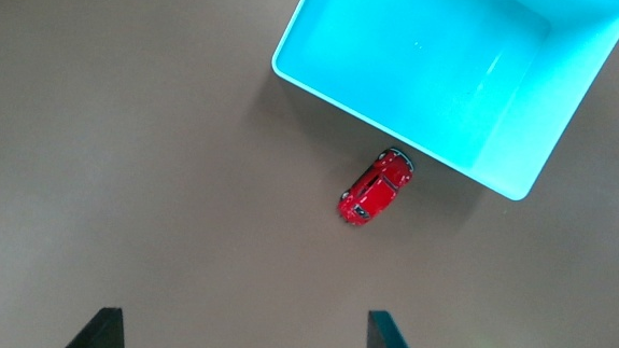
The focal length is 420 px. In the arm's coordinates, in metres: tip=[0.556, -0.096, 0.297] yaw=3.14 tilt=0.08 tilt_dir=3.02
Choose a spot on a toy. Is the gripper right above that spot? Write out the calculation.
Toy: pixel (371, 194)
Where the gripper would land: (242, 189)
Offset right in the image ≈ 0.131 m
Offset up in the image ≈ -0.001 m
Image right, in the arm's axes = (cos(yaw), sin(yaw)) = (cos(3.14), sin(3.14)) = (-1.000, 0.002)
Image up, in the arm's axes = (-sin(yaw), cos(yaw)) = (-0.002, -1.000)
Move = offset right × image right + offset up × image up = 0.131 × (-1.000, 0.002) + (-0.001) × (-0.002, -1.000) = (-0.131, 0.001) m
Target = tip + move = (0.556, -0.096) + (-0.131, 0.001) = (0.425, -0.095) m
Length of the move = √((-0.131)² + 0.001²) = 0.131 m
Lined up (within 0.02 m)? 0.131 ≥ 0.02, so no
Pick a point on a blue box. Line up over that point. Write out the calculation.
Blue box: pixel (442, 24)
Where the gripper would land: (242, 189)
Offset right in the image ≈ 0.223 m
Offset up in the image ≈ 0.177 m
Image right, in the arm's axes = (cos(yaw), sin(yaw)) = (cos(3.14), sin(3.14)) = (-1.000, 0.002)
Image up, in the arm's axes = (-sin(yaw), cos(yaw)) = (-0.002, -1.000)
Move = offset right × image right + offset up × image up = 0.223 × (-1.000, 0.002) + 0.177 × (-0.002, -1.000) = (-0.223, -0.177) m
Target = tip + move = (0.556, -0.096) + (-0.223, -0.177) = (0.333, -0.273) m
Length of the move = √((-0.223)² + (-0.177)²) = 0.285 m
Already lined up (within 0.02 m)? 0.285 ≥ 0.02, so no
